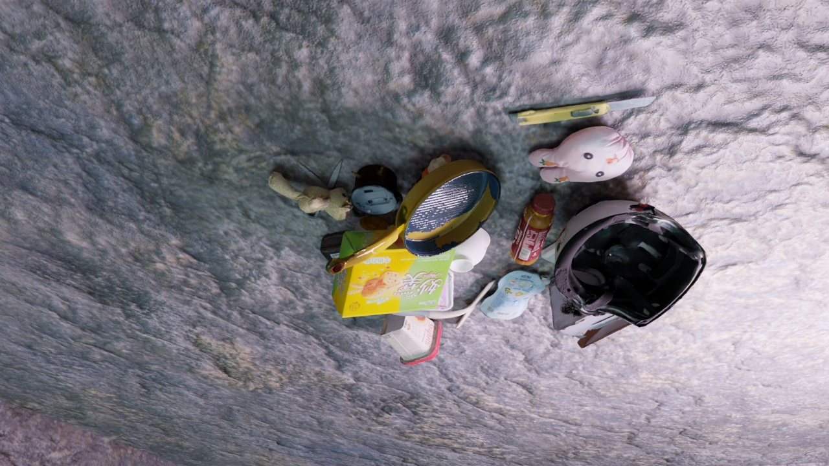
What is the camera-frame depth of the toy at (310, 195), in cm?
106.5
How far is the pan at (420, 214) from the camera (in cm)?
97.4
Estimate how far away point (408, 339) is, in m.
1.416
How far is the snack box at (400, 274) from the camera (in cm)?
113.4
